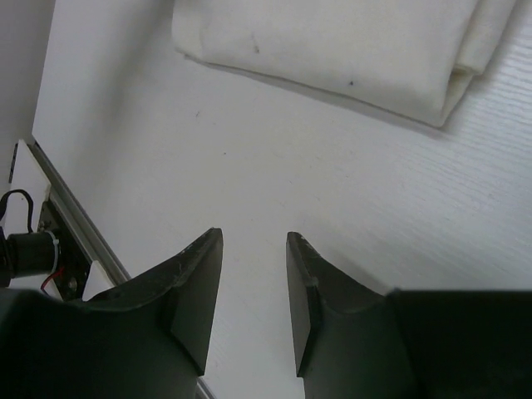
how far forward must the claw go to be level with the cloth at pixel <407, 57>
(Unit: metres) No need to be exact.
The cloth at pixel <407, 57> is 0.07 metres ahead.
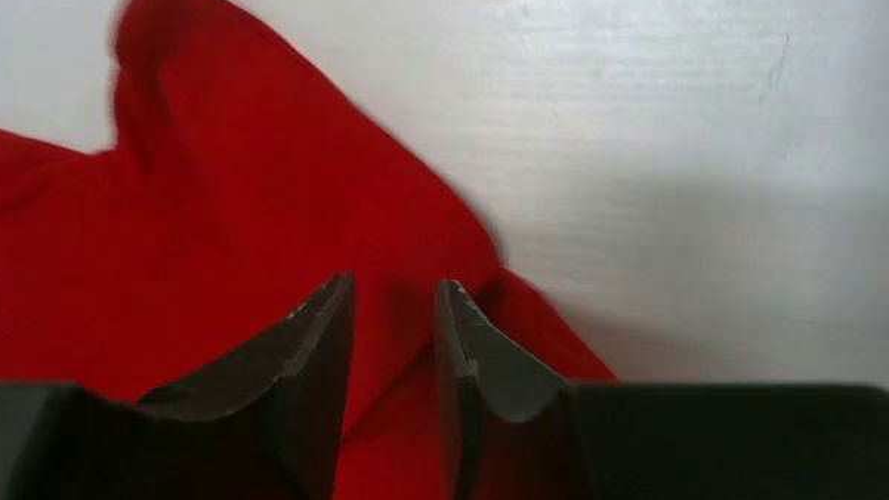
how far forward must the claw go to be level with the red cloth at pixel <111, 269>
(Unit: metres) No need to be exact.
The red cloth at pixel <111, 269> is 0.06 metres ahead.
